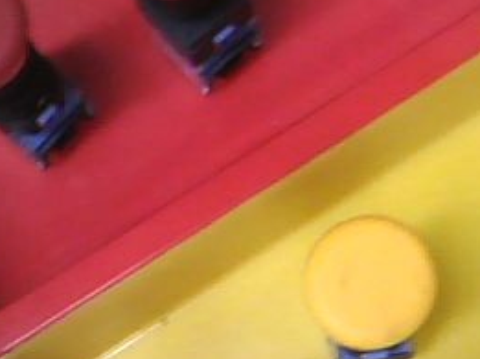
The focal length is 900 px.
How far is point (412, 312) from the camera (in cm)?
25.0
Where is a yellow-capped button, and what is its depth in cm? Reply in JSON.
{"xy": [370, 284], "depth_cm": 25.2}
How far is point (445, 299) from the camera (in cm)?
32.4
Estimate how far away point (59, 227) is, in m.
0.34
